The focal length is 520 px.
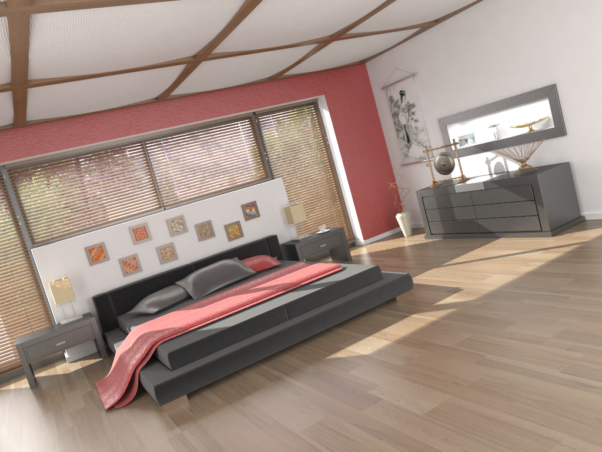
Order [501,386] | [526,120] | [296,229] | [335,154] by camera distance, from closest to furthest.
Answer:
1. [501,386]
2. [526,120]
3. [296,229]
4. [335,154]

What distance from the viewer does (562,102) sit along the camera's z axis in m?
5.02

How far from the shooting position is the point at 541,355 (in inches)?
106

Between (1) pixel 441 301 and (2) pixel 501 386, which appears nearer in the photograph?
(2) pixel 501 386

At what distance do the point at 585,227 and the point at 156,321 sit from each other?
4.00 meters

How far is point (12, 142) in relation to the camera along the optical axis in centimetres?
521

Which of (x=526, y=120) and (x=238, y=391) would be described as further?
(x=526, y=120)

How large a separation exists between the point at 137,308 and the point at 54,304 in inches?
37.2

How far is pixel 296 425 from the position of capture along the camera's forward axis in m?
2.67

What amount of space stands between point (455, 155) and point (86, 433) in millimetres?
4941

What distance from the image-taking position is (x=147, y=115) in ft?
19.2

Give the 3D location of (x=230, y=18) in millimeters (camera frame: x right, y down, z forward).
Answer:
(-487, -1426, 3587)

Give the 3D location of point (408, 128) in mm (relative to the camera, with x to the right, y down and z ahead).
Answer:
(1423, -1290, 6914)

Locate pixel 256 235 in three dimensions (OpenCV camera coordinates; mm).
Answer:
(-544, 117, 6307)

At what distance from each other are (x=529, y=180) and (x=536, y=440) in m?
3.41

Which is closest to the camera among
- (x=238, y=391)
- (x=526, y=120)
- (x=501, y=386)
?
(x=501, y=386)

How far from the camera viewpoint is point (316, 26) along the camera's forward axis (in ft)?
13.9

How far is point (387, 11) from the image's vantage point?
179 inches

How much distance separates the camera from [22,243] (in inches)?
213

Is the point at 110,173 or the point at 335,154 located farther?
the point at 335,154

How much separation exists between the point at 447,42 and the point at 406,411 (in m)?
4.73

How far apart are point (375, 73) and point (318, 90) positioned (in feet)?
2.90

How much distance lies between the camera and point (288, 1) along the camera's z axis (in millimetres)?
3553
